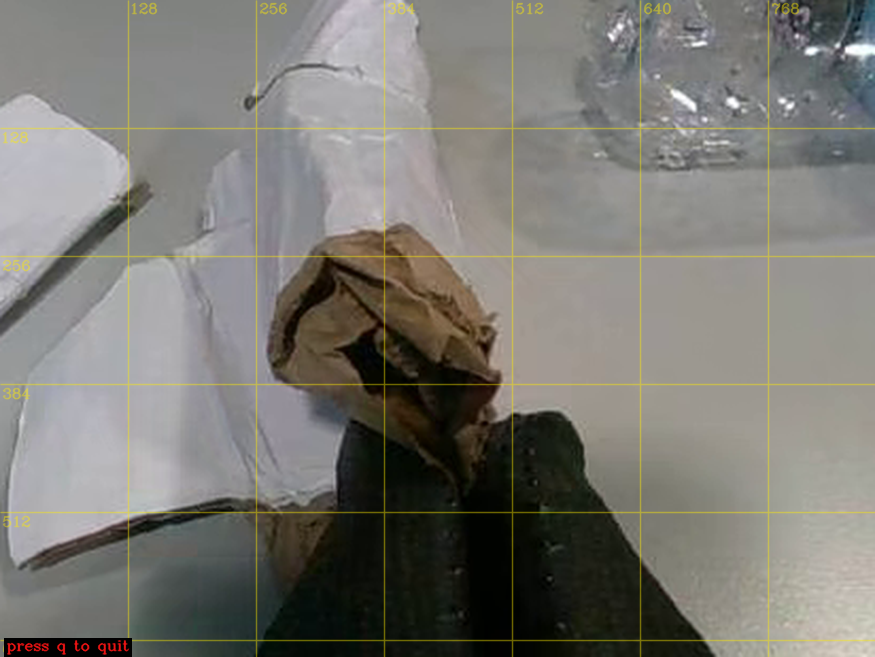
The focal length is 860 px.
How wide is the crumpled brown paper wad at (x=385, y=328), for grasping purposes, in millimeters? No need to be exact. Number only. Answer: 22
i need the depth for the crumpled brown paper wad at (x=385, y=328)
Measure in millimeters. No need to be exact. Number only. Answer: 81
